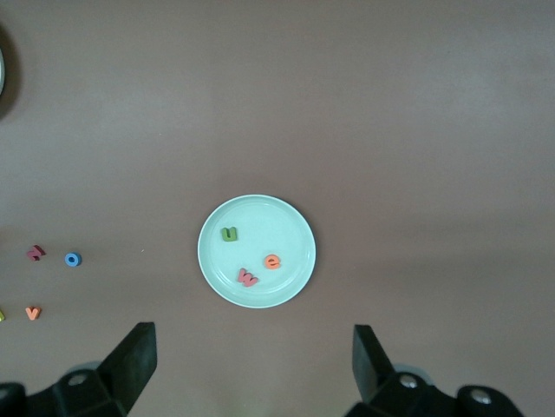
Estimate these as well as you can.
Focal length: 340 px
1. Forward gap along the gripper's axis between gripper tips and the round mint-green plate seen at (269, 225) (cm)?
roughly 41.1 centimeters
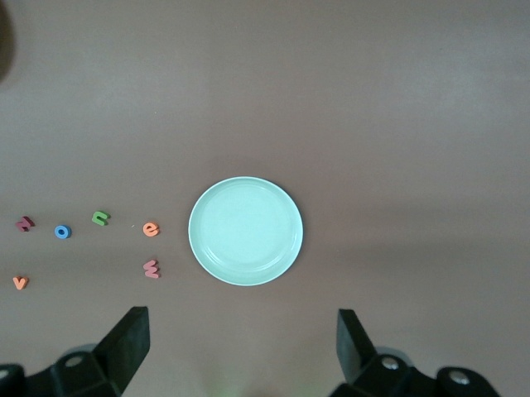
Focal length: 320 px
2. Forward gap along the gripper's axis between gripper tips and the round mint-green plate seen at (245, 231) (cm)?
roughly 41.1 centimeters
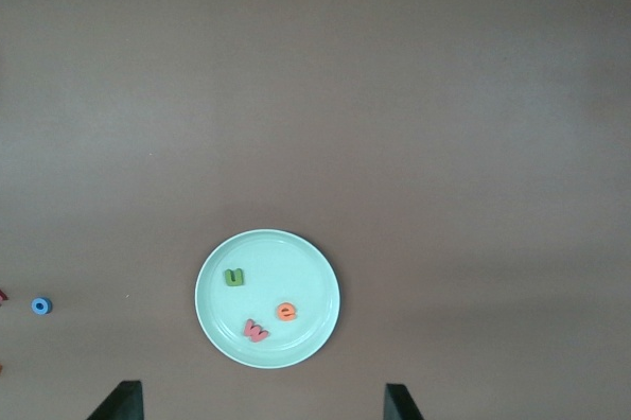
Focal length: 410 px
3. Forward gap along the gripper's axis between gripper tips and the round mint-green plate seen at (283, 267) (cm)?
roughly 40.8 centimeters
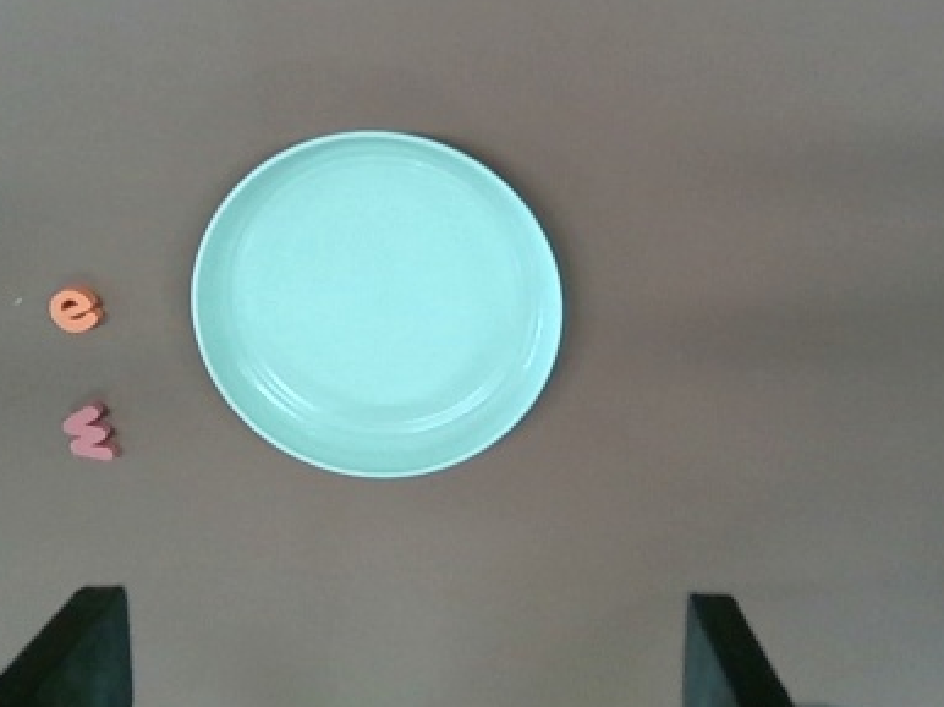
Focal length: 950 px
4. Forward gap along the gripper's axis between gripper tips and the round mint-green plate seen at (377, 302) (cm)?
roughly 36.6 centimeters
